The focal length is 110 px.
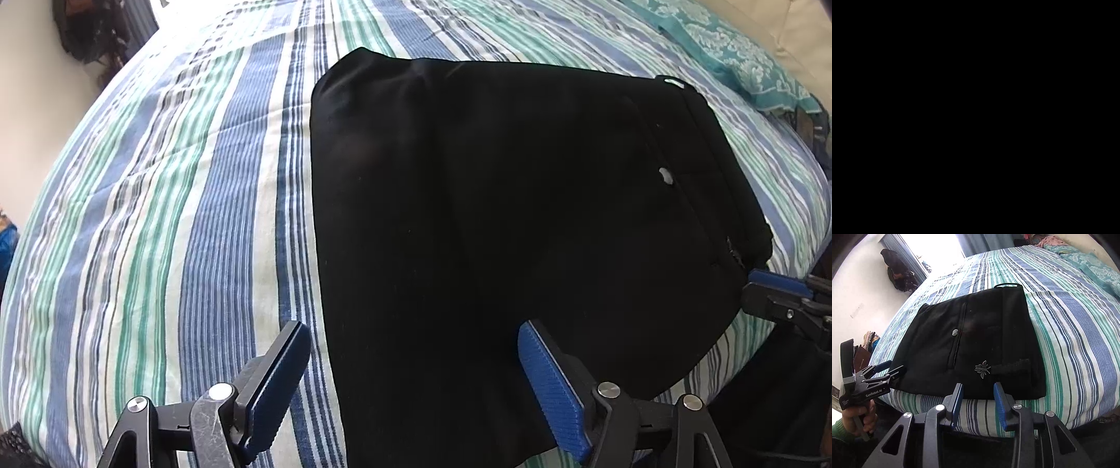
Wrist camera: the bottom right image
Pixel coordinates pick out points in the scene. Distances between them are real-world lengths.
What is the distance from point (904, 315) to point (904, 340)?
1.406ft

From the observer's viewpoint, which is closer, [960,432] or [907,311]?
[960,432]

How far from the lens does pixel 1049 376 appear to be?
12.7 cm

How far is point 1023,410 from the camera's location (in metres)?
0.068

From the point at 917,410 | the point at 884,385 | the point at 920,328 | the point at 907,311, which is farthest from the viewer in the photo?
the point at 907,311

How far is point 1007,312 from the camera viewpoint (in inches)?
5.33

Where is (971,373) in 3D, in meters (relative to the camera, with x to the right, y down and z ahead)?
(-0.007, 0.018, 0.131)

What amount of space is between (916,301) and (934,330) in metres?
0.600

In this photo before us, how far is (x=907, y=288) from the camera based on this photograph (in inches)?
67.06

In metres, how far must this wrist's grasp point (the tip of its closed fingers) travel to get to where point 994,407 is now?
0.036

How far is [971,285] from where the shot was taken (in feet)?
1.281

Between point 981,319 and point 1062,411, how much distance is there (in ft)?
0.571

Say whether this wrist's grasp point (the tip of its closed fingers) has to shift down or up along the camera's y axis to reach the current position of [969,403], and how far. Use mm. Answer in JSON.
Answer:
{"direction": "down", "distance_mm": 27}

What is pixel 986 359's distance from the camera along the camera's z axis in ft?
0.418

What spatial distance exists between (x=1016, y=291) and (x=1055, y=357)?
0.117 m

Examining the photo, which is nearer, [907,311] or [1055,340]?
[1055,340]

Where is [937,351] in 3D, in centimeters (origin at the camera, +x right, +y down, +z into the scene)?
(-6.3, -1.1, 16.8)

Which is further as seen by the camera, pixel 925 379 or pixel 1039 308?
pixel 1039 308

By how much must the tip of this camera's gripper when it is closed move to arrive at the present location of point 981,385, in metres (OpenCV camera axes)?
(0.004, -0.005, -0.003)

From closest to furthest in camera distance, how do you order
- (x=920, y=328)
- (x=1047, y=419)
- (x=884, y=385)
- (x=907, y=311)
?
(x=1047, y=419)
(x=884, y=385)
(x=920, y=328)
(x=907, y=311)

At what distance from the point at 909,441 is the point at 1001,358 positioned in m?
0.114

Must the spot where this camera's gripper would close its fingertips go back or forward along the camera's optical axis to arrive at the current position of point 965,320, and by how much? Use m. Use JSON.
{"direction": "forward", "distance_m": 0.033}

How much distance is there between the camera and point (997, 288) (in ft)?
0.526

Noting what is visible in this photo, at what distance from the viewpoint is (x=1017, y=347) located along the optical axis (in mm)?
117

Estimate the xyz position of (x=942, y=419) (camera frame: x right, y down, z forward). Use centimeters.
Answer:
(-2.4, 4.2, 6.6)

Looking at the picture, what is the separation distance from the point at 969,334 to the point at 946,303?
0.121 meters

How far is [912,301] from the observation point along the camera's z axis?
0.631 meters
